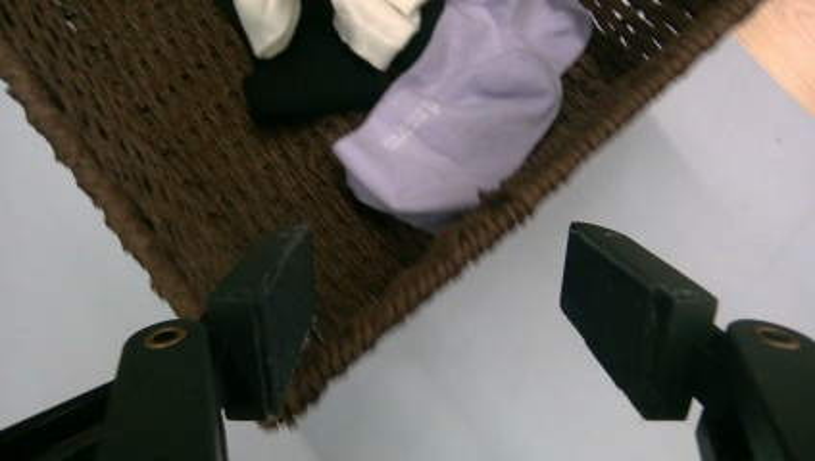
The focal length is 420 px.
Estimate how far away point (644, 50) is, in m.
0.239
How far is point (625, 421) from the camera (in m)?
0.233
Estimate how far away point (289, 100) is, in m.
0.231
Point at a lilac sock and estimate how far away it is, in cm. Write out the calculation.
Position in the image: (456, 123)
Edges: (419, 62), (530, 148)
Size in pixels = sqrt((530 - 419)^2 + (148 - 62)^2) = 140 px
Real size: about 8.2 cm
Distance from the camera = focal length * real size / size in pixels = 420 * 8.2 / 140 = 24.6 cm
